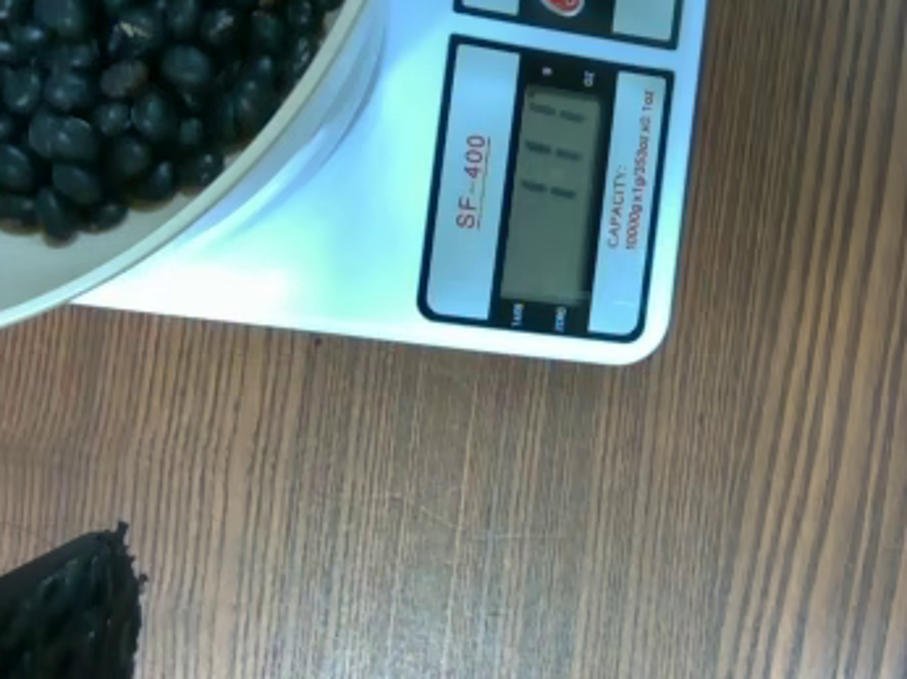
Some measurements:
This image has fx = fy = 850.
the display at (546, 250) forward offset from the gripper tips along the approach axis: 11.7 cm
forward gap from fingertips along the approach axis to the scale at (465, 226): 11.6 cm
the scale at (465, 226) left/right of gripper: Left
